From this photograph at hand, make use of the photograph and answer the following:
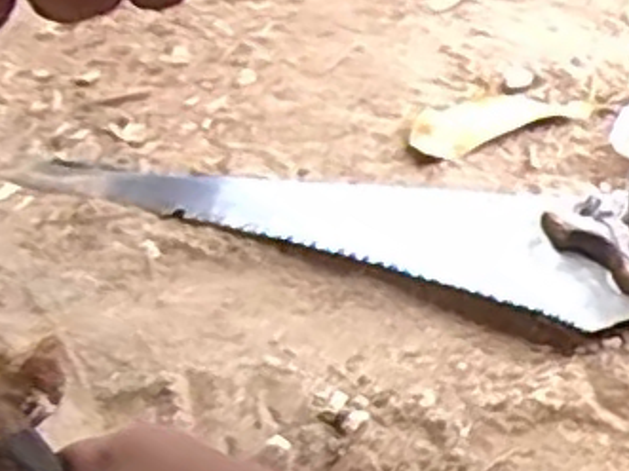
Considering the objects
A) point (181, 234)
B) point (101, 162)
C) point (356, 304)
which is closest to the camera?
point (356, 304)

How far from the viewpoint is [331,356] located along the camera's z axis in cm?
51.5

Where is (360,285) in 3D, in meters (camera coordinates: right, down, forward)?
(0.023, 0.025, 0.550)

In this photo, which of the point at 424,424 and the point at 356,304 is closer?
the point at 424,424

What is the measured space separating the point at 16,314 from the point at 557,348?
0.871ft

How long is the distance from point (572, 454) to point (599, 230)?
0.423 feet

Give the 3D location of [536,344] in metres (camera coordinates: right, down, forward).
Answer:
(0.103, 0.051, 0.503)

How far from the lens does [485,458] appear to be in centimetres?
44.8

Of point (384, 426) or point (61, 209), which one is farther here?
point (61, 209)

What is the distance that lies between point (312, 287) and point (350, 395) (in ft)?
0.267

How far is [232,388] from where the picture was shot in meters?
0.508

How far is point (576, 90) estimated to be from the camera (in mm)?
660

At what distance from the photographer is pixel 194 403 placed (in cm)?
50.4

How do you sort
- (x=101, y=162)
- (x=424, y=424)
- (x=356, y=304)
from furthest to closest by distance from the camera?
(x=101, y=162), (x=356, y=304), (x=424, y=424)

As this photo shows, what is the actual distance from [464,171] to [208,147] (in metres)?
0.162

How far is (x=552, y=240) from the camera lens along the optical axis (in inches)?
21.23

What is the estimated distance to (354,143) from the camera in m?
0.653

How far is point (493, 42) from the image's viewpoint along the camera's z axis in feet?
2.378

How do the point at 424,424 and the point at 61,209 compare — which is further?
the point at 61,209

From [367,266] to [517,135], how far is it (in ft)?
0.450

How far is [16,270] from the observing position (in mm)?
583

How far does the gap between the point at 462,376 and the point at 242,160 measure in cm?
22.5

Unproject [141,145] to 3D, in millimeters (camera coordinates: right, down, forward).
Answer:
(-104, -54, 677)
